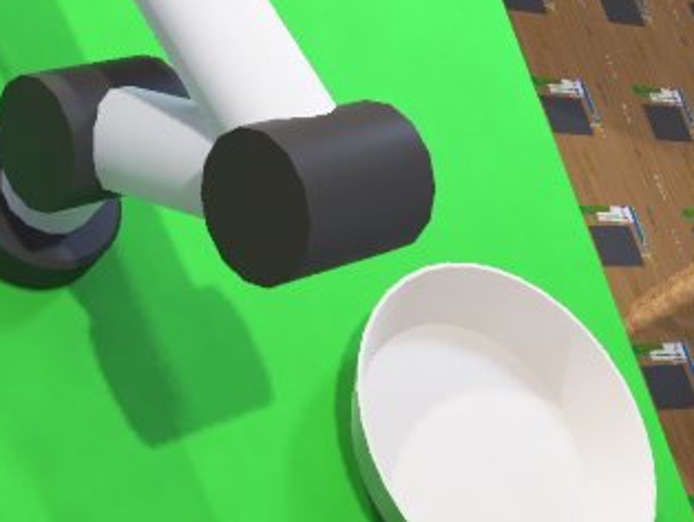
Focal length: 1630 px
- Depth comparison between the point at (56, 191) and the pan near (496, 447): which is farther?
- the pan near (496, 447)
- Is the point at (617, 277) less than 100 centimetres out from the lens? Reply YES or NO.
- NO
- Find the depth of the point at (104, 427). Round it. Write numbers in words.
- ninety-five centimetres
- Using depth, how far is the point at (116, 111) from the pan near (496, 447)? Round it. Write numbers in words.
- thirty-nine centimetres
